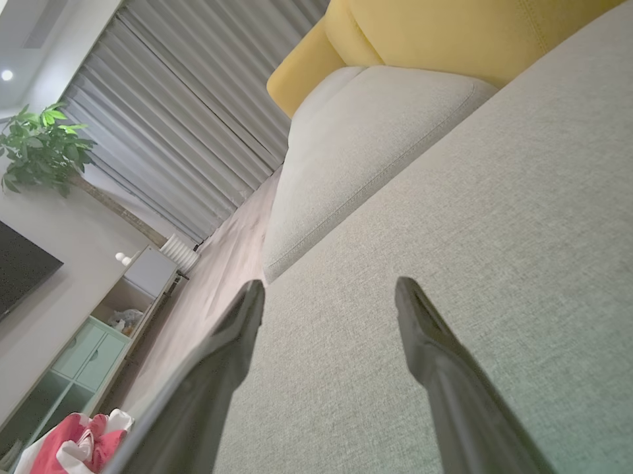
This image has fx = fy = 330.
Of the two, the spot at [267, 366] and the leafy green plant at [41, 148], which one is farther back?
the leafy green plant at [41, 148]
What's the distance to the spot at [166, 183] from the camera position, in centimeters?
around 382.0 centimeters
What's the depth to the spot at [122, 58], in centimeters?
around 328.4 centimeters
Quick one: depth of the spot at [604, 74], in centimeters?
around 25.7 centimeters
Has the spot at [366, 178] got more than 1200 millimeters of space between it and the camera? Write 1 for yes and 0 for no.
0
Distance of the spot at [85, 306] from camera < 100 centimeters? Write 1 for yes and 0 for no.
0
